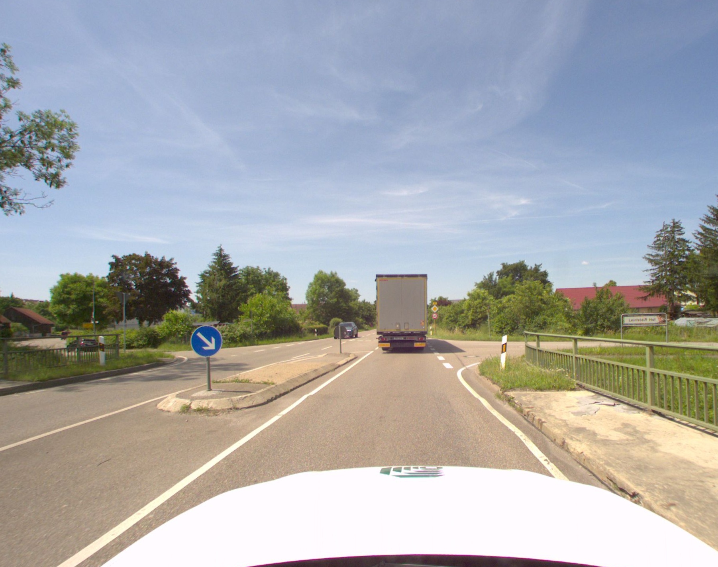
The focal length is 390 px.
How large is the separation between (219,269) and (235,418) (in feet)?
216

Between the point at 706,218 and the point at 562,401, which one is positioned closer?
the point at 562,401

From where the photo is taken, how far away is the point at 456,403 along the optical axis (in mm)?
6776

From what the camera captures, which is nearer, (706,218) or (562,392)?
(562,392)

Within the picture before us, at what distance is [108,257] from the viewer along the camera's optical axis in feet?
192

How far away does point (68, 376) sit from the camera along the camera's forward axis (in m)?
11.2

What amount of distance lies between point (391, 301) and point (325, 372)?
775 centimetres

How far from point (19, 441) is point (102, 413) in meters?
1.67

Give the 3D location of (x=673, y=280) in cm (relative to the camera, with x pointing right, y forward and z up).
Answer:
(6337, 7091, 72)

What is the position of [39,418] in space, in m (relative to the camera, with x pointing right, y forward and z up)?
(-5.09, 6.76, -2.18)

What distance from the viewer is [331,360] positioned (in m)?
15.4

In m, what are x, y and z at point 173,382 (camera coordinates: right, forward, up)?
(-4.83, 10.74, -2.63)

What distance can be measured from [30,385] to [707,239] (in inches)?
2978

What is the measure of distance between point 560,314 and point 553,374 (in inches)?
1070

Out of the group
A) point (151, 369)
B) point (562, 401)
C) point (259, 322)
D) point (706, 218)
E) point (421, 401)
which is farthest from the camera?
point (706, 218)

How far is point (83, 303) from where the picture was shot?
252 ft

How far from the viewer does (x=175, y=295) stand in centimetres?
5992

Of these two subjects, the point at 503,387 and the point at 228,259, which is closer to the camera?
the point at 503,387

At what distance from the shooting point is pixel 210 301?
6797 centimetres

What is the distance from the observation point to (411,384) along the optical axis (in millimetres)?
9150

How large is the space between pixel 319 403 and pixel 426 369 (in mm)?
5580

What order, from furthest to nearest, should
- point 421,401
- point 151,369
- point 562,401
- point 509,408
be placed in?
point 151,369 → point 421,401 → point 509,408 → point 562,401

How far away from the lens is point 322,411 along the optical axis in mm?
6724
